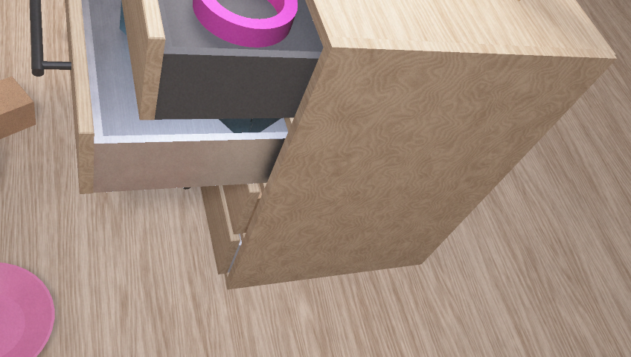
Please compare the surface at <271, 279> and the surface at <185, 163> and say which is nearer to the camera. -> the surface at <185, 163>
Please compare the surface at <50, 318> and the surface at <583, 44> and say which is nearer to the camera. -> the surface at <583, 44>
Please compare the surface at <453, 245> and the surface at <337, 62> and say which is nearer to the camera. -> the surface at <337, 62>
What distance is the surface at <28, 342> from the camera at? Measure in mm. -> around 666 mm
